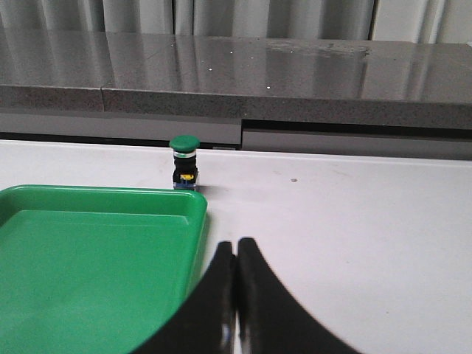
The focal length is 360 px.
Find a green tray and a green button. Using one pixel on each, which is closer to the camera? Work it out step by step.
Green tray: pixel (100, 265), depth ≈ 36.8 cm
Green button: pixel (184, 144), depth ≈ 44.4 cm
Compare the depths: 36.8 < 44.4
Answer: green tray
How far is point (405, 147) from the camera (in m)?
0.59
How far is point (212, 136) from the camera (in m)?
0.61
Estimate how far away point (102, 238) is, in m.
0.40
